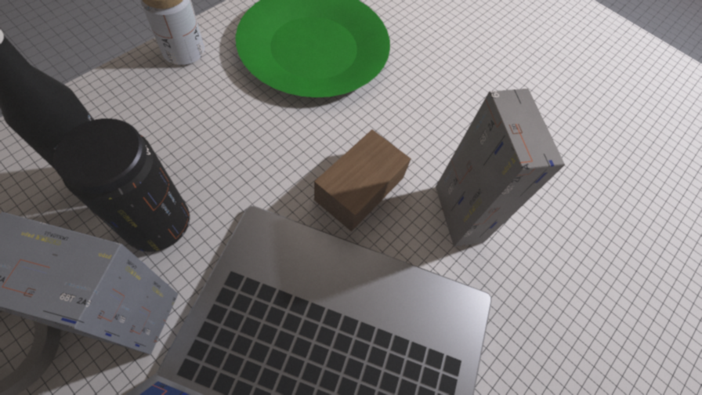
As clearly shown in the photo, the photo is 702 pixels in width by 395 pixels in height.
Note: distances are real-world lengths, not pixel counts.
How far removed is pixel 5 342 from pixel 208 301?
19.7cm

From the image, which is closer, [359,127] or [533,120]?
[533,120]

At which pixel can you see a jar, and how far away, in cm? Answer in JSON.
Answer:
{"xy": [122, 183], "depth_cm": 33.9}

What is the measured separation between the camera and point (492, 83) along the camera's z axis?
628mm

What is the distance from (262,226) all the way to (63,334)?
22.4 cm

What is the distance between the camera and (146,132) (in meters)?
0.531

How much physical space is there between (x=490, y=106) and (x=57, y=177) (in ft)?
1.641

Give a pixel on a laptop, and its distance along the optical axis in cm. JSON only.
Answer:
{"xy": [322, 321], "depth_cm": 42.9}

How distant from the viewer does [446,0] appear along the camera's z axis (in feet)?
2.330

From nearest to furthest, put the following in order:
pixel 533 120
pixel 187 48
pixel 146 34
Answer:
pixel 533 120, pixel 187 48, pixel 146 34

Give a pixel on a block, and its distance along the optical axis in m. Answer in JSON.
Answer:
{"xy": [360, 179], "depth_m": 0.472}

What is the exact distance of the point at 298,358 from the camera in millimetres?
410

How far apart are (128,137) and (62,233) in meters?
0.093

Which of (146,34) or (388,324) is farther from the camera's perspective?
(146,34)

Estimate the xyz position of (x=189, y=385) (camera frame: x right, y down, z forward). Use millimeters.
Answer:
(-155, 181, 391)

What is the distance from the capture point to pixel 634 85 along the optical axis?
0.655m

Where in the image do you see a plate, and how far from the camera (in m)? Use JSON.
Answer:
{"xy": [313, 45], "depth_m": 0.625}

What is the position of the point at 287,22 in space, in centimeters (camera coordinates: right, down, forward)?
(-10.1, -27.7, 64.4)

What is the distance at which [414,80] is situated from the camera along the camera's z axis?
0.616 m

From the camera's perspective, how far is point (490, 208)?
1.318 ft

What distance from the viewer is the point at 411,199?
0.521 meters
